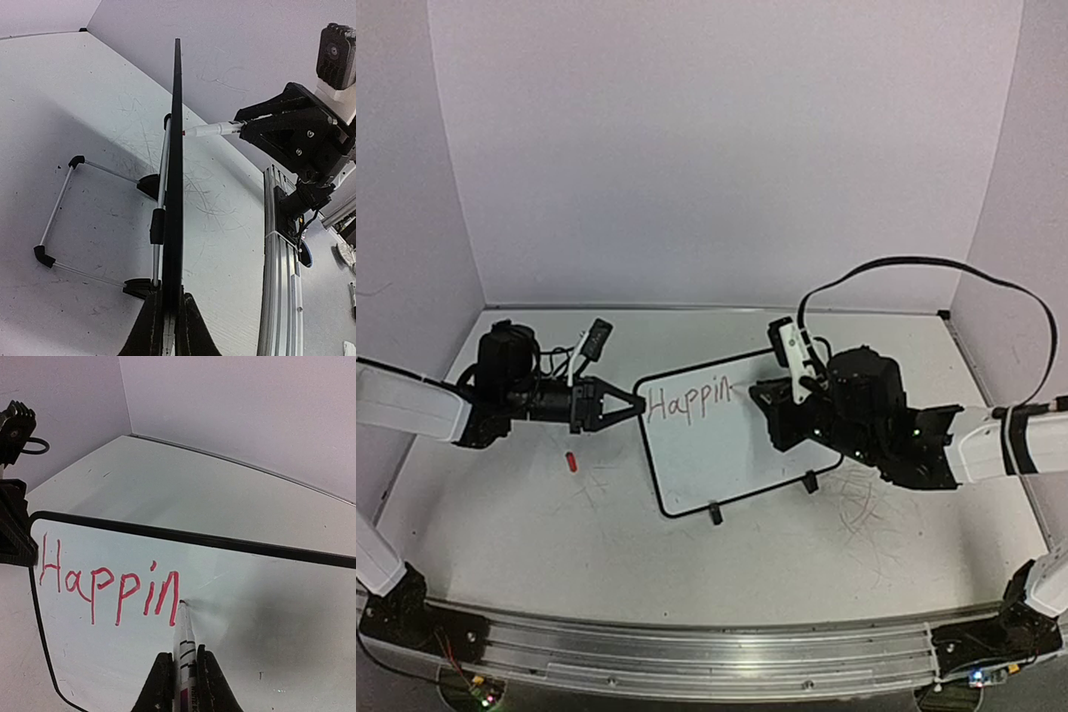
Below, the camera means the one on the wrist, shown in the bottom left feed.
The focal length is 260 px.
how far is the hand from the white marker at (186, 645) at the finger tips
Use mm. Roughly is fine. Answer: Approx. 9 mm.
